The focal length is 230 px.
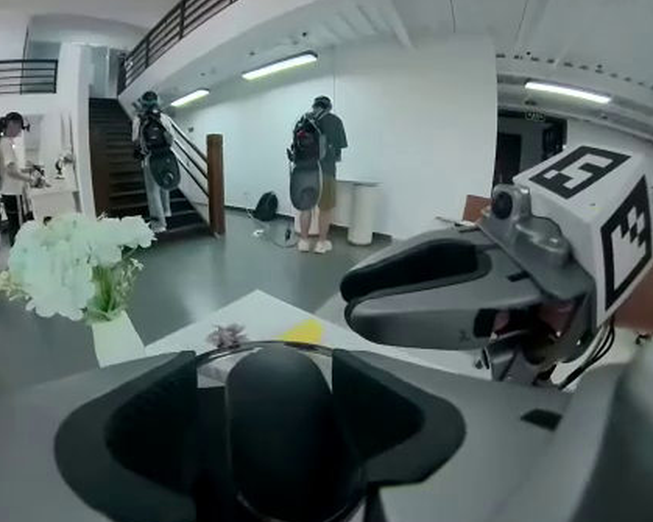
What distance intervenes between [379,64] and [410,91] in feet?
1.739

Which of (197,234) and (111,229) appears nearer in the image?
(111,229)

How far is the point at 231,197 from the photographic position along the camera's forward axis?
409.6 centimetres

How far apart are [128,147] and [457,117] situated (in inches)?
183.97

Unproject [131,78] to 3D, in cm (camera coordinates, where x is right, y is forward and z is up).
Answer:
(-382.0, 291.4, 382.2)

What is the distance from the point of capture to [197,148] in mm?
2495

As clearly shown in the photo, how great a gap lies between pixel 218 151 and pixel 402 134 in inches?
87.28

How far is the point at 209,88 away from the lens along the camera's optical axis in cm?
349.8

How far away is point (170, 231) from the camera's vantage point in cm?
230.4

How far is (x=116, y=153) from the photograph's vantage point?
239.7 cm

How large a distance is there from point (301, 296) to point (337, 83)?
2.813 metres

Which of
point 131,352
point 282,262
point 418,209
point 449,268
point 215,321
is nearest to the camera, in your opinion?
point 449,268

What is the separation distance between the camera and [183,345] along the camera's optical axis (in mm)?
470

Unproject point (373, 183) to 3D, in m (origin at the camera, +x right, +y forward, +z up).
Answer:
(0.539, 2.580, 0.848)

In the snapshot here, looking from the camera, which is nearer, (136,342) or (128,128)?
(136,342)

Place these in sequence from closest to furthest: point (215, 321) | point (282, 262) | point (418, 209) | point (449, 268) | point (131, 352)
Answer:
point (449, 268) → point (131, 352) → point (215, 321) → point (282, 262) → point (418, 209)

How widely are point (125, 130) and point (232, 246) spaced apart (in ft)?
11.095

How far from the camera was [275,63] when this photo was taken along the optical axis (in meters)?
2.309

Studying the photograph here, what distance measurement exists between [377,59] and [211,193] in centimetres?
269.9

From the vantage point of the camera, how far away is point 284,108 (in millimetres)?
3107

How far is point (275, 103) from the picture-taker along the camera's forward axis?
314.1cm

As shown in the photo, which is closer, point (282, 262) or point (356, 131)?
point (282, 262)

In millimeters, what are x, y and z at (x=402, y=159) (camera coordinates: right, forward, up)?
(954, 2721, 1181)
